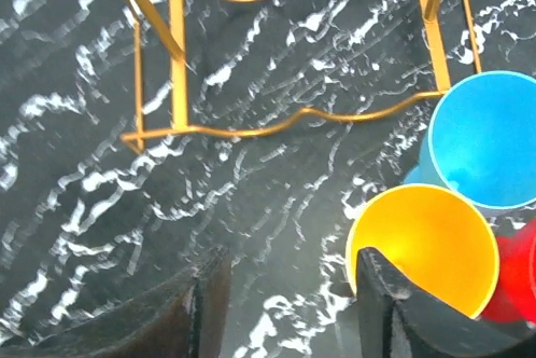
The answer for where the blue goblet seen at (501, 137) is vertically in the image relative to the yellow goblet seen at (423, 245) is up.
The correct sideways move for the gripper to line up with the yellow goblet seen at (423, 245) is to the right.
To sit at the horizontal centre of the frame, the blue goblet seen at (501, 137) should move left.
